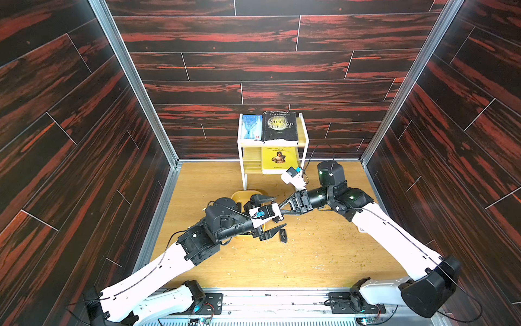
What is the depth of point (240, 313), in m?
0.74
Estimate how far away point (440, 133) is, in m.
0.73
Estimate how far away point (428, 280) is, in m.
0.39
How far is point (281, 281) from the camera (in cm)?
81.1
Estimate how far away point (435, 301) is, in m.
0.39
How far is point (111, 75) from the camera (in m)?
0.76
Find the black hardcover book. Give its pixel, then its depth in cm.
(276, 125), 88.4 cm
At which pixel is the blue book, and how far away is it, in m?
(252, 125), 0.894 m
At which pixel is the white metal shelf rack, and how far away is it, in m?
(250, 151), 1.076 m
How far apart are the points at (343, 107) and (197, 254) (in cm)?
93.0
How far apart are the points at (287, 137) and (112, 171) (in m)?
0.69
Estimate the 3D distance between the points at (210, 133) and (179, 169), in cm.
32.3
